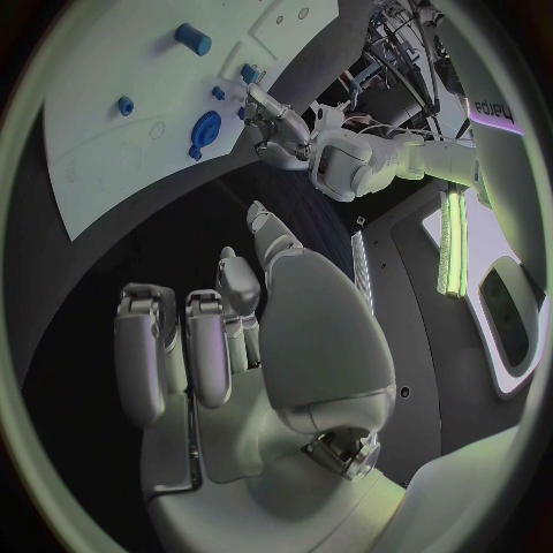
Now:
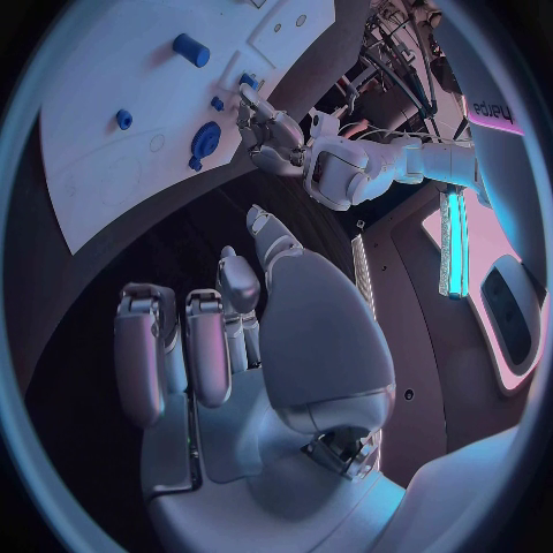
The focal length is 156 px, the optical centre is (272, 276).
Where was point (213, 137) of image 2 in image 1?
[213, 127]
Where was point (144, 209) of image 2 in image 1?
[143, 197]
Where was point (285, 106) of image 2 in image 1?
[287, 99]
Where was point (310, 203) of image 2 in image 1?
[311, 198]
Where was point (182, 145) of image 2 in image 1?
[182, 134]
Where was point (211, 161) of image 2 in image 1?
[211, 151]
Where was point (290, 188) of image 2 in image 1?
[292, 182]
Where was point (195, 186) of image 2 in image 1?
[194, 175]
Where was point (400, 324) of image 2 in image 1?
[398, 322]
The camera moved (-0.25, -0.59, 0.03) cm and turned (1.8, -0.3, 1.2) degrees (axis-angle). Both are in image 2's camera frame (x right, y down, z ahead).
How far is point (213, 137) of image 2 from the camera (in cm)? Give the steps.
Same point in image 1: (213, 127)
Lens distortion: too large to triangulate
Depth by eye ≈ 21.5 cm
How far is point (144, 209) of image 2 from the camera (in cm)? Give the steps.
Same point in image 1: (143, 197)
Lens distortion: too large to triangulate
Depth by eye ≈ 22.0 cm
